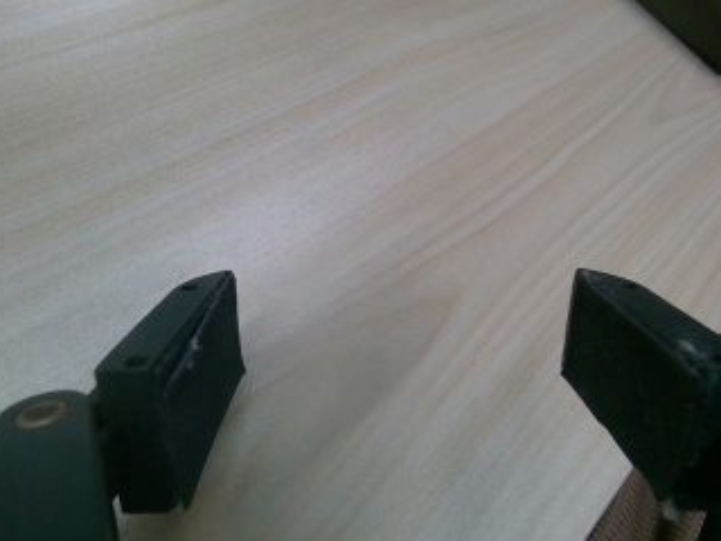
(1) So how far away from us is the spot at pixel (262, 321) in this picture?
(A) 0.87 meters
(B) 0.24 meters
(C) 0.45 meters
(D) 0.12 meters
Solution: D
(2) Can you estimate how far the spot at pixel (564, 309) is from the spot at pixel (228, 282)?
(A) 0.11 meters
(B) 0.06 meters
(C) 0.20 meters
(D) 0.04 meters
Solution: A
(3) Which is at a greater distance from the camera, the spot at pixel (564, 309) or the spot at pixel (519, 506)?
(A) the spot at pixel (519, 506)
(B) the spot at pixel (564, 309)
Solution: B
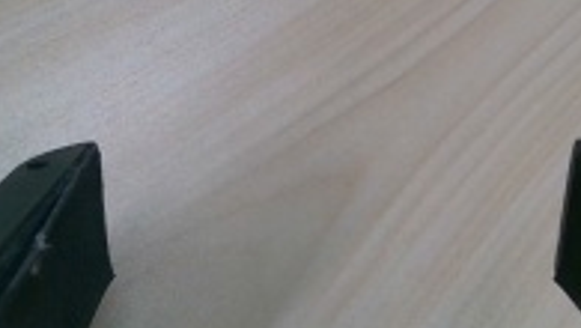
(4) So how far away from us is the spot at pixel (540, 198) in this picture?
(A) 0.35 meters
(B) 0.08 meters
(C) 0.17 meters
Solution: C
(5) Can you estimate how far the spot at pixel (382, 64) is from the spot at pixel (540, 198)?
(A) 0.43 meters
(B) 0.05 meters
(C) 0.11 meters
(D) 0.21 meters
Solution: B
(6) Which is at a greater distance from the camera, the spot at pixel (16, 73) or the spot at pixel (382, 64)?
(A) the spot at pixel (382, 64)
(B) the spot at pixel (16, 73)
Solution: A
